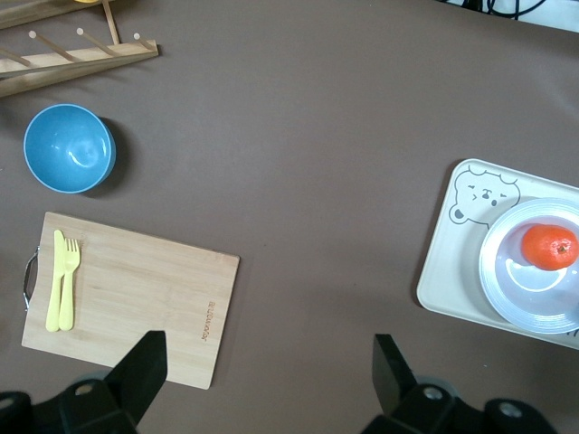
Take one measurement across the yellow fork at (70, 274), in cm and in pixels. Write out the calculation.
Physical span: about 15.6 cm
Endpoints: (65, 330), (74, 239)
Span in pixels = sqrt((74 - 65)^2 + (330 - 239)^2) = 91 px
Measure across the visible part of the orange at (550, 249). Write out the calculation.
Physical span: about 7.0 cm
Endpoints: (550, 225), (550, 269)
Span in pixels = 269 - 225 = 44 px
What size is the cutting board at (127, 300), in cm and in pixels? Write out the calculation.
Physical span: about 32.7 cm
Endpoints: (36, 279), (225, 323)
Span in pixels = sqrt((225 - 36)^2 + (323 - 279)^2) = 194 px
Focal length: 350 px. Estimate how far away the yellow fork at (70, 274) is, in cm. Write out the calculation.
Distance = focal length * physical span / span in pixels = 350 * 15.6 / 91 = 60.0 cm
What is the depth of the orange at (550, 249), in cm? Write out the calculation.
Distance = focal length * physical span / span in pixels = 350 * 7.0 / 44 = 55.7 cm
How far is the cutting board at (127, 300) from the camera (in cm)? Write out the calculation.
Distance = focal length * physical span / span in pixels = 350 * 32.7 / 194 = 59.0 cm
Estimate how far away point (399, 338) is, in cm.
60.8
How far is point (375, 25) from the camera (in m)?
0.572
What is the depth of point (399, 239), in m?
0.597
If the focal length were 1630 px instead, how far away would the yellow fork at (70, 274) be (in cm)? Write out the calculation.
Distance = focal length * physical span / span in pixels = 1630 * 15.6 / 91 = 279.4 cm
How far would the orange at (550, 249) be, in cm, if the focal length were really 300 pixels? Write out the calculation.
Distance = focal length * physical span / span in pixels = 300 * 7.0 / 44 = 47.7 cm
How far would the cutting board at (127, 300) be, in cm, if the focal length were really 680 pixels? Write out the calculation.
Distance = focal length * physical span / span in pixels = 680 * 32.7 / 194 = 114.6 cm
